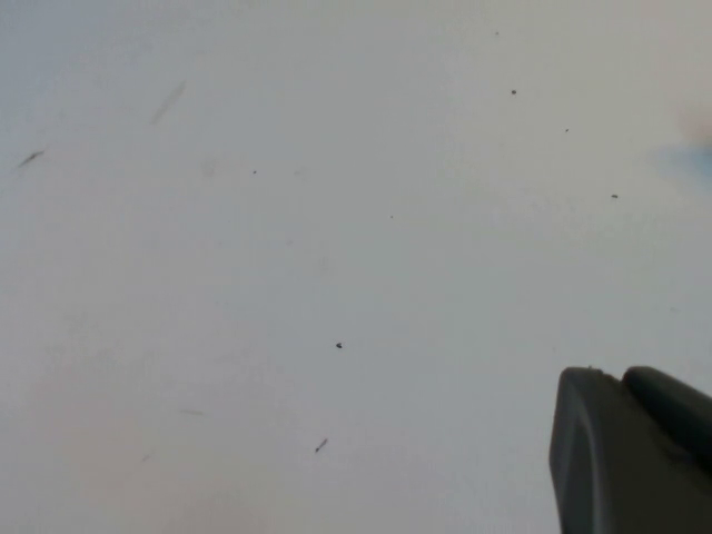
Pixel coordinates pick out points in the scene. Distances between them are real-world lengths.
How distant is pixel (574, 484) from pixel (501, 39)?

43.2 cm

Where along the depth axis is pixel (170, 241), counting from the camera?

34.6 cm

Could you work out the distance between pixel (638, 494) and pixel (306, 247)?

26.9 cm

How far away from the viewer does pixel (638, 494) sit?

7.5 cm

Could you estimate how far pixel (569, 434) is from the camera?

10.4 cm

I want to know how far pixel (653, 343) is from the camera.

27.6 cm

camera to pixel (501, 39) distance pls

47.7 cm

